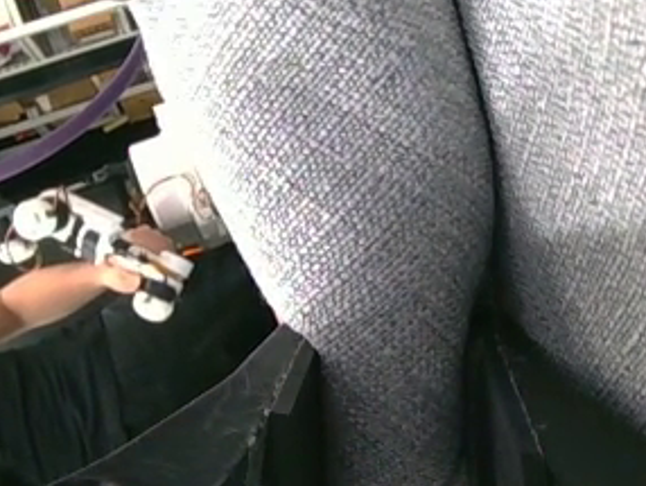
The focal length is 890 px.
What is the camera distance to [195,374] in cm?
104.4

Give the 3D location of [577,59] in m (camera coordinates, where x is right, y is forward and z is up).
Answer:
(0.024, 0.082, 0.018)

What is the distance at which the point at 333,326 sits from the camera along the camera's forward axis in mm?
114

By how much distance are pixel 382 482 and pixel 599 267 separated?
0.045 m

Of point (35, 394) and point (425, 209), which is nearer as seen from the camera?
point (425, 209)

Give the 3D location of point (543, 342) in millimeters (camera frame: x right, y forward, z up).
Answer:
(31, 122, -14)

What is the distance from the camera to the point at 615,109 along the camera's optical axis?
78 mm

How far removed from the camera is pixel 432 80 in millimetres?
106

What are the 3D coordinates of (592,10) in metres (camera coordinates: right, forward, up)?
(0.024, 0.076, 0.021)

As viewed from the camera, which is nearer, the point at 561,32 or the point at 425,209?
the point at 561,32

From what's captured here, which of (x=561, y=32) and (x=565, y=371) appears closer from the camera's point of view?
(x=561, y=32)

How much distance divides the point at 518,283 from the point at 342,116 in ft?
0.120

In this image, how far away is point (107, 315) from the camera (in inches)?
42.22

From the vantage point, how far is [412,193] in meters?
0.108

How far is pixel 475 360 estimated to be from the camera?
0.126m

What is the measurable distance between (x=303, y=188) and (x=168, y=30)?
0.026 m

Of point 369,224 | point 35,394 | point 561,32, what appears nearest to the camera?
point 561,32

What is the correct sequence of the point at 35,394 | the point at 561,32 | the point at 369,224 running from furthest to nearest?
the point at 35,394, the point at 369,224, the point at 561,32

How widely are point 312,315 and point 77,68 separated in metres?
3.894

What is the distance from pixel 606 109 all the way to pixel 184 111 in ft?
0.185

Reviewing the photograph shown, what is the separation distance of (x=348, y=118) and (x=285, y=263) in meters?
0.020

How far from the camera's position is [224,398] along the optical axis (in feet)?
0.334

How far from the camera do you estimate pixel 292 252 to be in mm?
112
